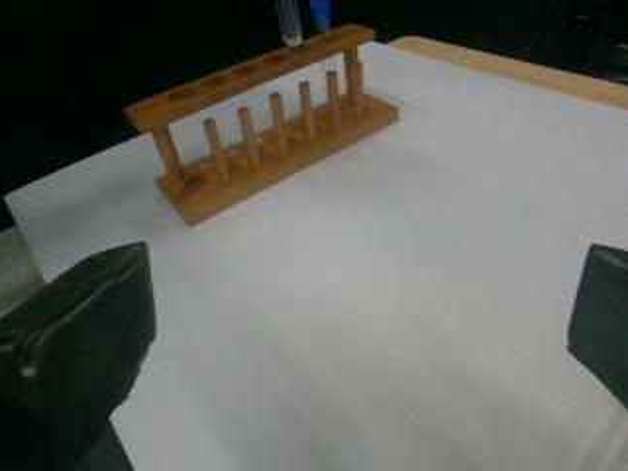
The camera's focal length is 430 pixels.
The surface at (156, 57) is how far from the camera? Reply in plain English.
Answer: Somewhere near 99.2 centimetres.
The surface at (124, 334) is how far from the camera? Reply in plain English.
Answer: Somewhere near 7.4 centimetres.
The surface at (468, 258) is how far from the camera? Reply in plain English.
Answer: Somewhere near 29.3 centimetres.
The surface at (260, 67) is how far from the camera? Reply in plain English.
Answer: Somewhere near 36.4 centimetres.
The surface at (240, 181) is how far from the camera? Reply in plain English.
Answer: Somewhere near 36.6 centimetres.
The surface at (157, 226) is how far from the camera? Reply in plain English.
Answer: Somewhere near 35.8 centimetres.
